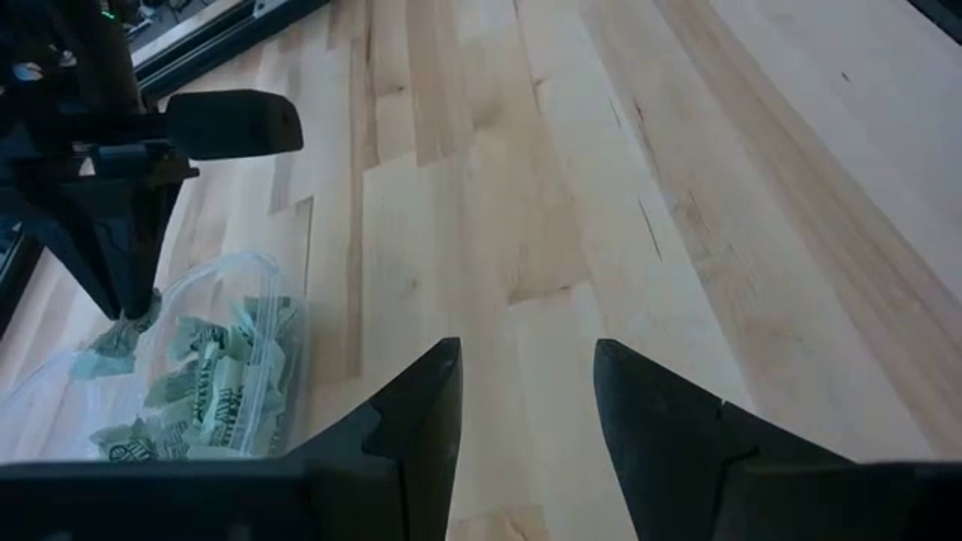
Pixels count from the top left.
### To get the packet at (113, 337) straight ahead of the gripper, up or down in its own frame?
down

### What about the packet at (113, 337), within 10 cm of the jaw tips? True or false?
false

